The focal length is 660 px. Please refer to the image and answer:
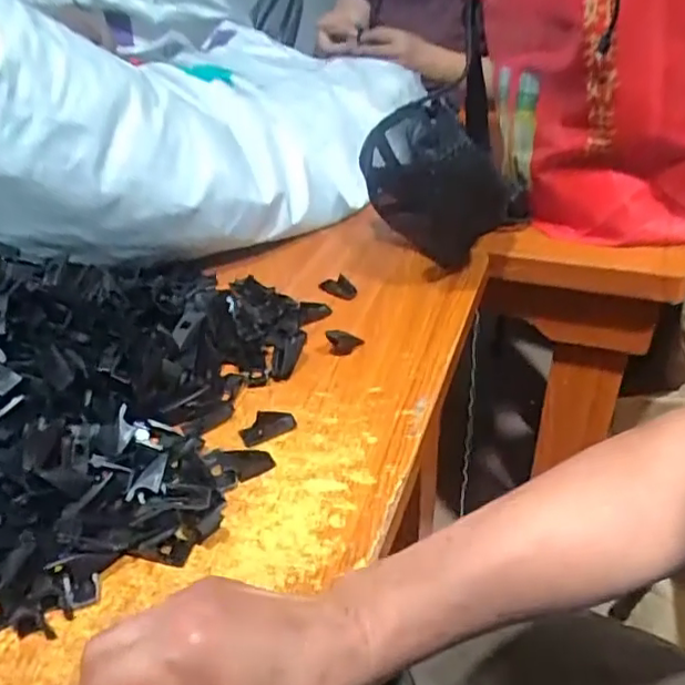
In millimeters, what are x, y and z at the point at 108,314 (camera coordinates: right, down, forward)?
(-185, -22, 517)

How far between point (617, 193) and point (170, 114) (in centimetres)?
47.1

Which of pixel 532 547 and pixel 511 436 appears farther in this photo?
pixel 511 436

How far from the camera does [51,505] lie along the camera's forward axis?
1.336 ft

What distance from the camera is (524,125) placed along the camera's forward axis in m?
0.761

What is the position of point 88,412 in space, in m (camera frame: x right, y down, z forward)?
(-0.183, 0.051, 0.471)

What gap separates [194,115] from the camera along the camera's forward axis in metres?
0.634

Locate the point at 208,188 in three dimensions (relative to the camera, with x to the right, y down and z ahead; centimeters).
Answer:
(-12.5, -14.4, 61.3)

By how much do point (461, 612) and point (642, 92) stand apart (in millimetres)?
564

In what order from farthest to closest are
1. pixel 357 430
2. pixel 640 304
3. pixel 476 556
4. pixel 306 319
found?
pixel 640 304, pixel 306 319, pixel 357 430, pixel 476 556

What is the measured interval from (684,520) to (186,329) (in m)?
0.366

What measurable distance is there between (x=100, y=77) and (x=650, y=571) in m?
0.533

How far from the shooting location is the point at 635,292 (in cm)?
69.4

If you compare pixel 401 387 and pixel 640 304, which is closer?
pixel 401 387

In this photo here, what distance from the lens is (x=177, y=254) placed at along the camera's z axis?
0.639 m

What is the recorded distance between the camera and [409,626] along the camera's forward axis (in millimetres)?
302

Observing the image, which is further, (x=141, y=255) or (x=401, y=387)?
(x=141, y=255)

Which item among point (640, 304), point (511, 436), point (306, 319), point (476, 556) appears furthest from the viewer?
point (511, 436)

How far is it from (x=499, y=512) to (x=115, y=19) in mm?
1269

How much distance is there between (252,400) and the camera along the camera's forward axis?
52.0cm

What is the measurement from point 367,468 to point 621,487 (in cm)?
17.7

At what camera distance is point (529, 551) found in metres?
0.322

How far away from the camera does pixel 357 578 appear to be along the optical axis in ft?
1.086
